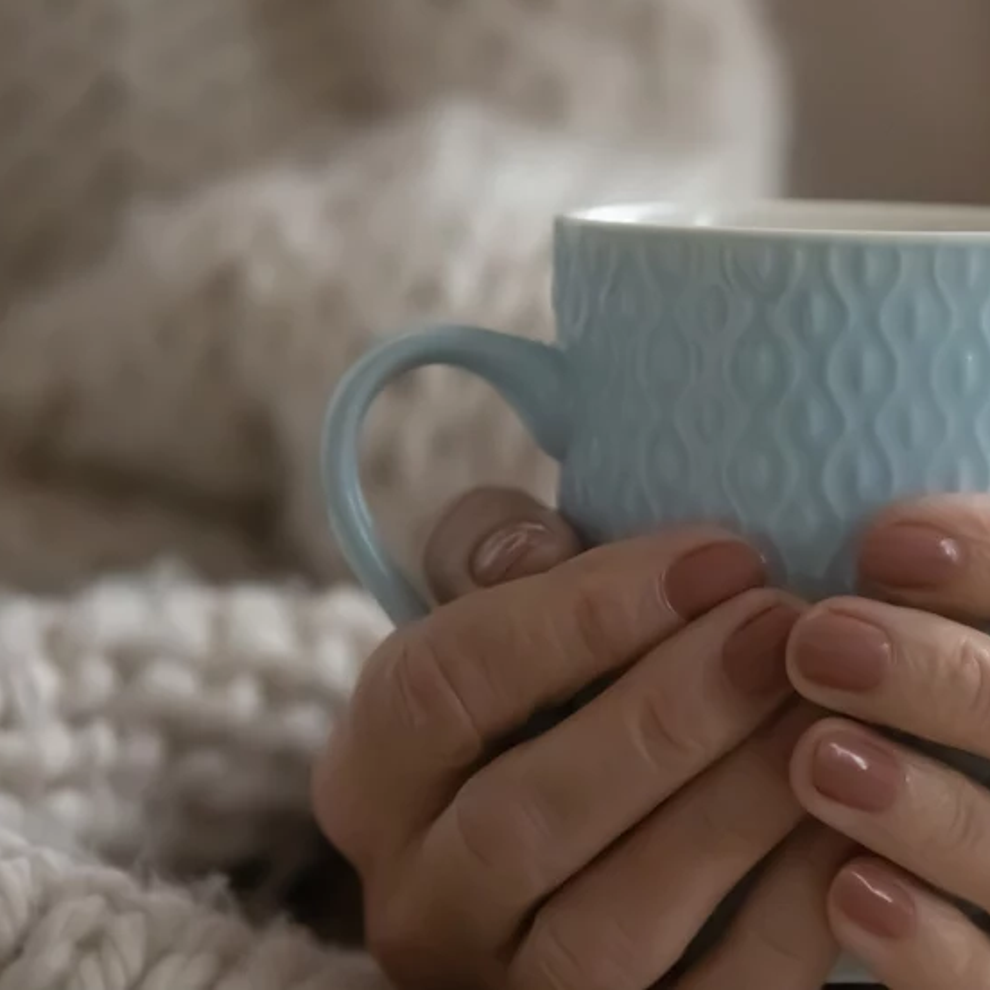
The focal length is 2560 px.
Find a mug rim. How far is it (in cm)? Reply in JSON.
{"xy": [856, 219], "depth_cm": 42.0}
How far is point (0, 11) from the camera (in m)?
0.54
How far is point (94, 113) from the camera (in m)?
0.55
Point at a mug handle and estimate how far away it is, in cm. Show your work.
Location: (382, 370)
Opposite edges: (336, 538), (515, 338)
Apparent size = sqrt((515 - 336)**2 + (538 - 338)**2) = 268 px
Real size ~ 4.1 cm
Distance = focal length * real size / apparent size = 2560 * 4.1 / 268 = 39.2 cm
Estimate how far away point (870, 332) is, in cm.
35.4
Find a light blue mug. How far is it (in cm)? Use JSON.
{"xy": [798, 373], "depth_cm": 35.5}
